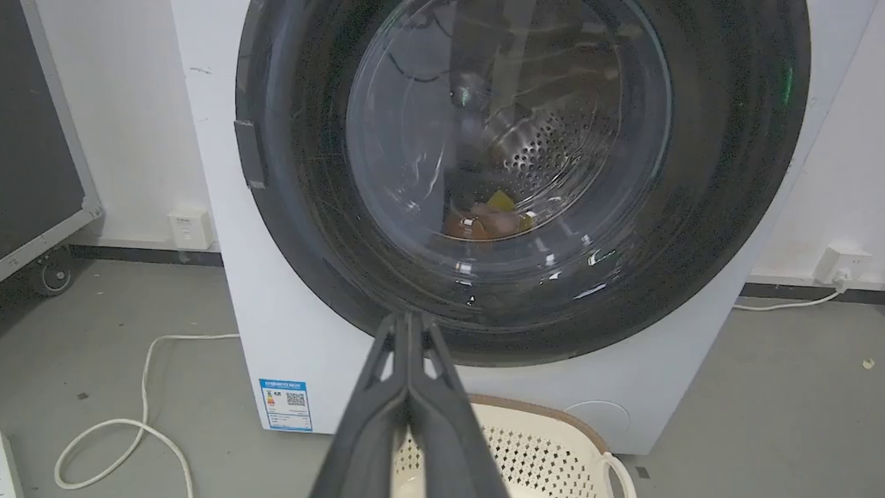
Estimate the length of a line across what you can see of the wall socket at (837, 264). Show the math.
Physical size ≈ 11.4 cm
Edges: (820, 259), (863, 273)
Size in pixels = √((863 - 820)² + (273 - 259)²) = 45 px
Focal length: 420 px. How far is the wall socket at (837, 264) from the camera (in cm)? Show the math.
Distance from the camera = focal length × physical size / size in pixels = 420 × 11.4 / 45 = 106.4 cm
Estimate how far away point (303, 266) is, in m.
0.456
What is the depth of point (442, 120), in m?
0.429
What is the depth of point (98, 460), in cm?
64.9
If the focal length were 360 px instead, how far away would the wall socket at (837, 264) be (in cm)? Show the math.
Distance from the camera = focal length × physical size / size in pixels = 360 × 11.4 / 45 = 91.2 cm
